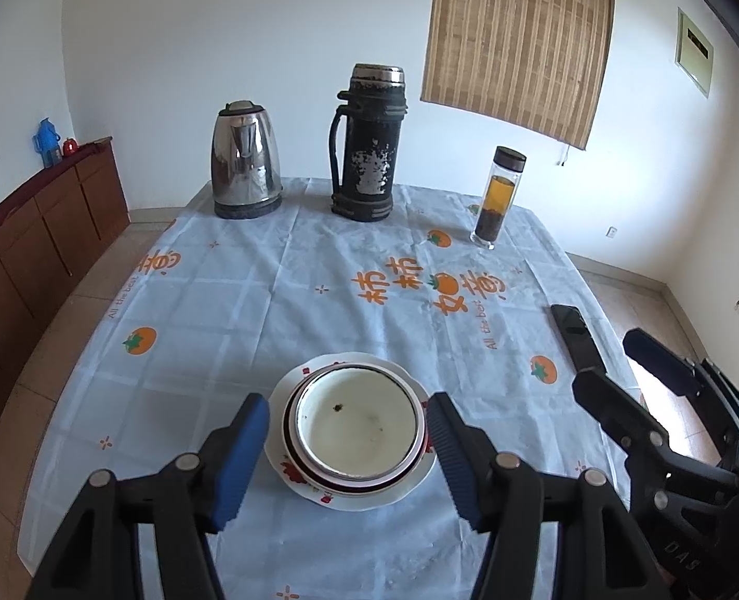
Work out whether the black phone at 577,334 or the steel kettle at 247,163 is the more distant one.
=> The steel kettle is deeper.
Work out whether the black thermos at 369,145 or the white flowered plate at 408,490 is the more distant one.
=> The black thermos is deeper.
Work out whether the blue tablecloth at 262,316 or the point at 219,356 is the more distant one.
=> The blue tablecloth at 262,316 is deeper.
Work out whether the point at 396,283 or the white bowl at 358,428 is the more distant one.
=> The point at 396,283 is deeper.
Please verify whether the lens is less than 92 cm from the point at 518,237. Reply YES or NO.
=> YES
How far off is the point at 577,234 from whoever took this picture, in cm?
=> The point at 577,234 sits about 208 cm away.
